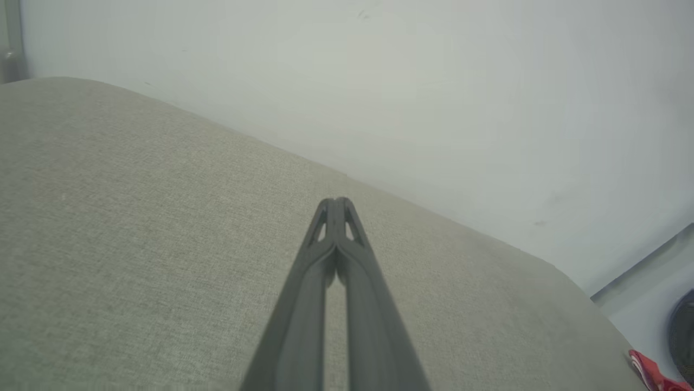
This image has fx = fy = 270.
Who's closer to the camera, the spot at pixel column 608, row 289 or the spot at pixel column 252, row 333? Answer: The spot at pixel column 252, row 333
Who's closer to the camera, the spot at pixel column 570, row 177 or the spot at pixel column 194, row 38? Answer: The spot at pixel column 194, row 38
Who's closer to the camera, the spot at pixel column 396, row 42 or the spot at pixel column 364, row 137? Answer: The spot at pixel column 396, row 42
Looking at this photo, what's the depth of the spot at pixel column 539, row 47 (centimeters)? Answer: Approx. 55.7cm
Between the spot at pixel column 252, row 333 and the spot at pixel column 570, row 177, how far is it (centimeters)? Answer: Approx. 88.2cm
